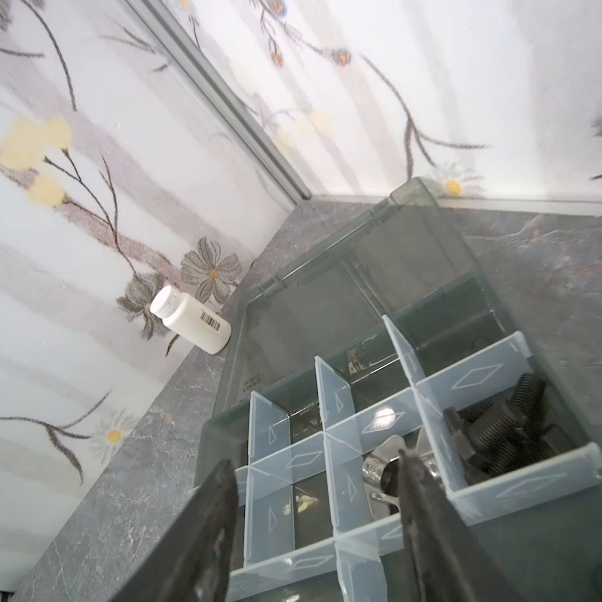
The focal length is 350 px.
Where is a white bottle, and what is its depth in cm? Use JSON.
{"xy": [190, 320], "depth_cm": 47.1}
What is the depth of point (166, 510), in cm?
39.1
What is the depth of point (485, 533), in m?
0.211
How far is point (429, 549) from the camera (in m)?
0.070
